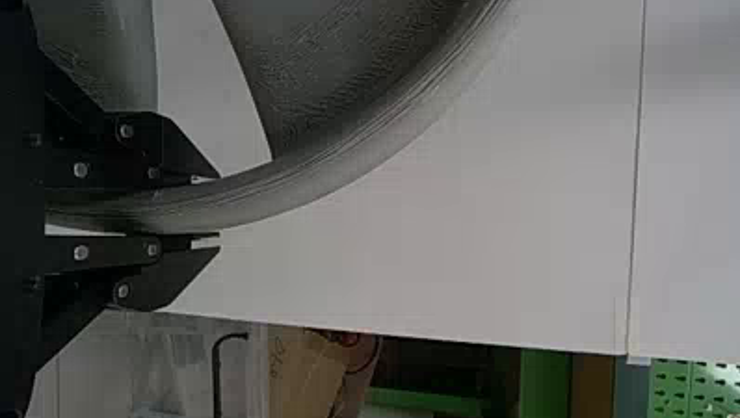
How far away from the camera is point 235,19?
0.447 feet

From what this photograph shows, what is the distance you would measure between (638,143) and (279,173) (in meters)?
0.345

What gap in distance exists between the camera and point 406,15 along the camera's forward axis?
133 millimetres

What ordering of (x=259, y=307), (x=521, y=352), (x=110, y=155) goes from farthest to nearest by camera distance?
(x=521, y=352) > (x=259, y=307) > (x=110, y=155)

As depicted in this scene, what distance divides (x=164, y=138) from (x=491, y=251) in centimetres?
30.6

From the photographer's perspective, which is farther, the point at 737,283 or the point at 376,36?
the point at 737,283

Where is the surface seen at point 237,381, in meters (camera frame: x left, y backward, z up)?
(0.249, -0.755, -0.325)

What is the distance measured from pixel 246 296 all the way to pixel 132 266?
319 mm

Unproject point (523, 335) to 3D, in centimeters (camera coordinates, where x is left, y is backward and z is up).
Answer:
(-14.0, -36.1, -11.6)

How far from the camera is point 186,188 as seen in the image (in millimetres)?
115

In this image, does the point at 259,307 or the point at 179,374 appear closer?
the point at 259,307

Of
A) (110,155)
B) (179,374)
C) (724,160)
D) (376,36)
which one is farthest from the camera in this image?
(179,374)

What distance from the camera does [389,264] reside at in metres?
0.386

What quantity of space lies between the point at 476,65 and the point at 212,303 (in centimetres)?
40.0

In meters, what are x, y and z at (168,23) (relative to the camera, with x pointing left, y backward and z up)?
(0.216, -0.435, 0.200)

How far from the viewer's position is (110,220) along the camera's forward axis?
118 millimetres

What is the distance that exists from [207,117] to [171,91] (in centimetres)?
5.2

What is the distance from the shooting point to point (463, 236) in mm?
370

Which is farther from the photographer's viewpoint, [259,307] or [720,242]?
[259,307]

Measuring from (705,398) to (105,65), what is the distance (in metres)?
1.509

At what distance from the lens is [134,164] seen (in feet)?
0.362

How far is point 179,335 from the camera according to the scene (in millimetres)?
835

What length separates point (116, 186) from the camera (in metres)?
0.105
